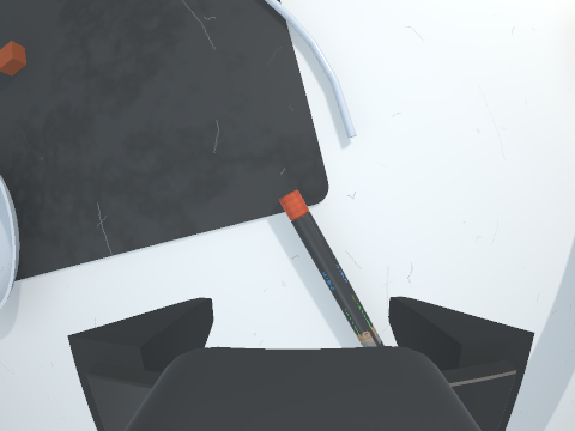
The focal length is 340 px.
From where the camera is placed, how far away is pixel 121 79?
18.2cm

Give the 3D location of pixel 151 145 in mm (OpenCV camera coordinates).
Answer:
(-81, -41, 185)

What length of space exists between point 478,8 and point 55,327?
0.381 m

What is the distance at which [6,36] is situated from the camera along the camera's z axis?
177mm

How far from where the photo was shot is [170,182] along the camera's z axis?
187 millimetres

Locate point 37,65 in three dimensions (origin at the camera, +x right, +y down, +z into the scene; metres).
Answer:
(-0.182, -0.108, 0.180)

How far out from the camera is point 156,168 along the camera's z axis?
186 millimetres

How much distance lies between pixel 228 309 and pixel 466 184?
0.167 metres

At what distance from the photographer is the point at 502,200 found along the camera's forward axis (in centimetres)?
19.1

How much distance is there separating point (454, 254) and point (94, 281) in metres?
0.233

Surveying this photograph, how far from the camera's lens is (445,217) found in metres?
0.192

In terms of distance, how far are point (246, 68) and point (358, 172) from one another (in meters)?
0.090

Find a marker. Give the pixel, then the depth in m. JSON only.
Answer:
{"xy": [330, 268], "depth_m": 0.179}

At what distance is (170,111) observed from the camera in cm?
18.4

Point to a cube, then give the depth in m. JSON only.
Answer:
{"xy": [11, 58], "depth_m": 0.163}

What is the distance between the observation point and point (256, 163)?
0.187 m
